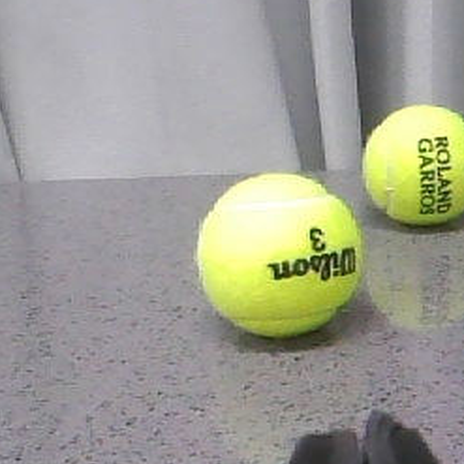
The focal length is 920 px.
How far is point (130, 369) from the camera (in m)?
0.374
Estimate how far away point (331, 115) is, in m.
0.643
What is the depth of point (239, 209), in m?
0.365
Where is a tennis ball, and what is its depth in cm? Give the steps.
Location: (278, 239)
Opposite edges: (221, 197), (335, 311)
Span in pixels = √((335 - 221)² + (311 - 197)²) = 161 px
Real span ≈ 6.6 cm
Depth = focal length · real span / span in pixels = 920 · 6.6 / 161 = 37.7 cm
